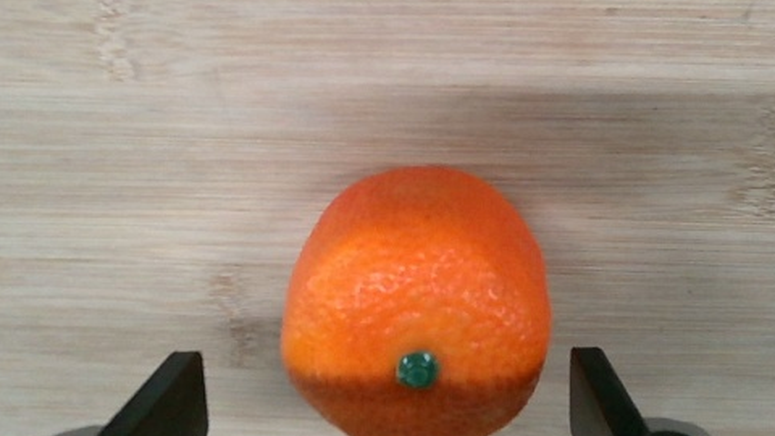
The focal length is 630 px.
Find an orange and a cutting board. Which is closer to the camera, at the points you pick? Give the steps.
Orange: pixel (415, 331), depth ≈ 13.3 cm
Cutting board: pixel (709, 129), depth ≈ 17.2 cm
Compare the depths: 13.3 < 17.2
Closer to the camera: orange
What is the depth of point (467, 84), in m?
0.171
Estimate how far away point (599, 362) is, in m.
0.140
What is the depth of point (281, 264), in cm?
19.0
